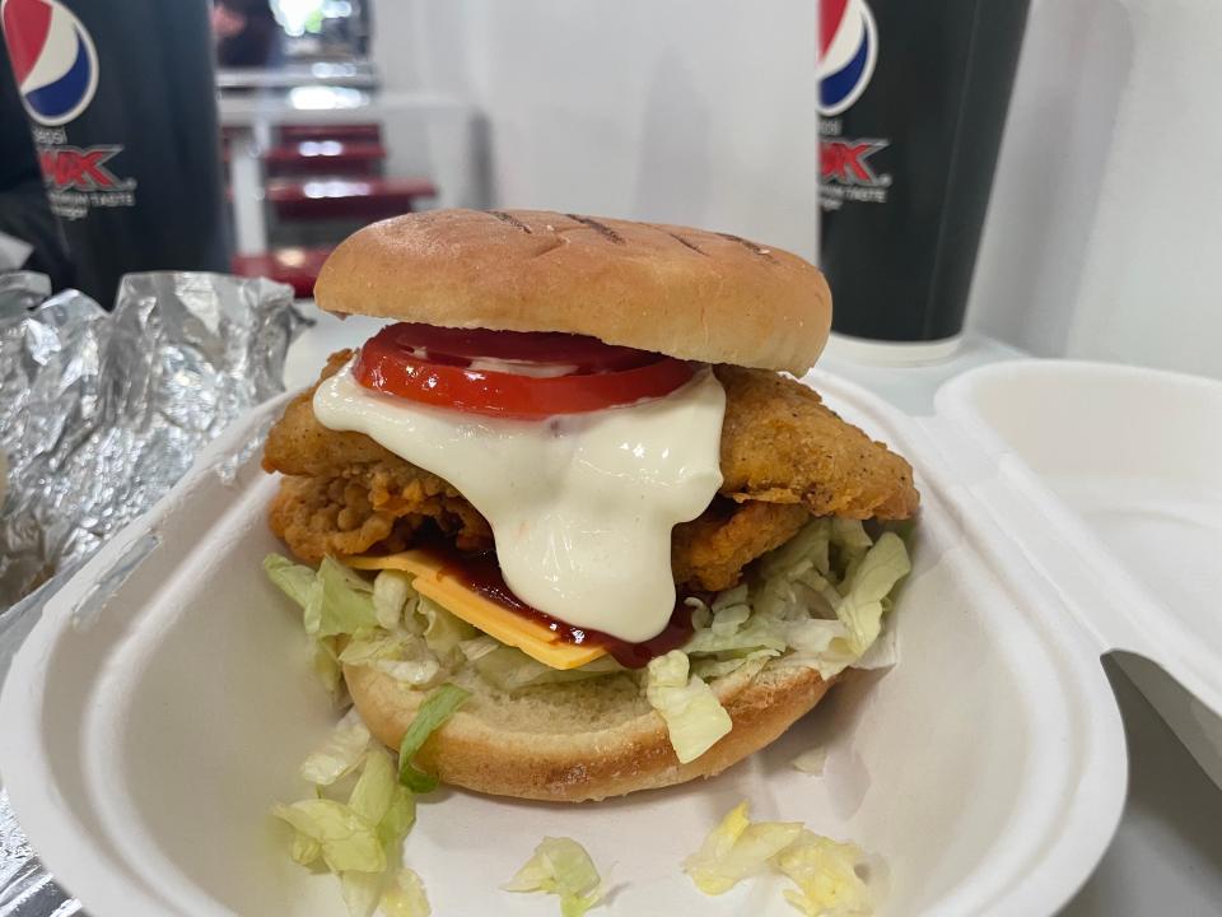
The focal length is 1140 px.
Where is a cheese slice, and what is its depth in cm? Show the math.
Location: (481, 609)
Edges: (346, 558), (586, 662)
Size in the image = sqrt((586 - 346)^2 + (662 - 558)^2) = 262 px
Physical size: about 5.8 cm
Depth = focal length * physical size / size in the image = 1140 * 5.8 / 262 = 25.2 cm
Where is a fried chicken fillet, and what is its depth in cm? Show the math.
Location: (707, 549)
Edges: (279, 493), (910, 473)
Size in the image = sqrt((910 - 279)^2 + (493 - 473)^2) = 631 px
Physical size: about 14.4 cm
Depth = focal length * physical size / size in the image = 1140 * 14.4 / 631 = 26.0 cm
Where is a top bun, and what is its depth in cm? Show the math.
Location: (586, 283)
Edges: (330, 260), (830, 310)
Size in the image = sqrt((830 - 330)^2 + (310 - 260)^2) = 502 px
Physical size: about 10.6 cm
Depth = focal length * physical size / size in the image = 1140 * 10.6 / 502 = 24.1 cm
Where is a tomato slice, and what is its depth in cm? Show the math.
Location: (513, 392)
Edges: (355, 364), (686, 380)
Size in the image = sqrt((686 - 355)^2 + (380 - 364)^2) = 331 px
Physical size: about 7.3 cm
Depth = focal length * physical size / size in the image = 1140 * 7.3 / 331 = 25.1 cm
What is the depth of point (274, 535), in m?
0.28
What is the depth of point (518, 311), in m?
0.23
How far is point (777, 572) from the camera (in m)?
0.27
